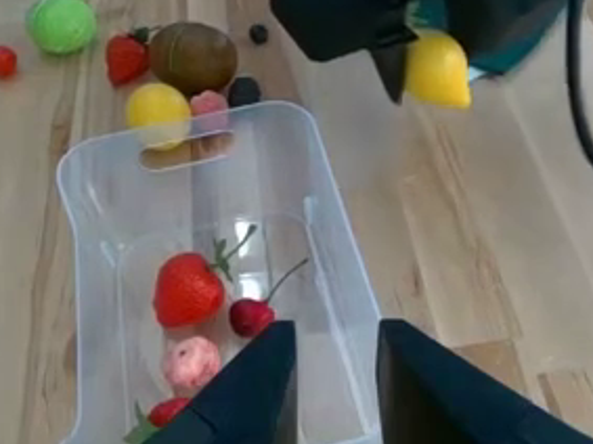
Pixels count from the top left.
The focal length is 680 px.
The Euclidean distance from the spot at column 531, row 151 to the strawberry located at column 189, row 292 measures 24.3 centimetres.
The depth at the strawberry located at column 189, row 292 is 37.6 centimetres.
Between the spot at column 139, row 156 and the spot at column 283, row 340, the object deeper in the scene is the spot at column 139, row 156.
The actual distance between the spot at column 283, row 340 and the spot at column 24, row 214 is close to 39.5 centimetres.
The picture puts the spot at column 24, row 214 at a depth of 44.9 centimetres.
The z-distance from the camera to the spot at column 531, row 151 is 45.3 centimetres.
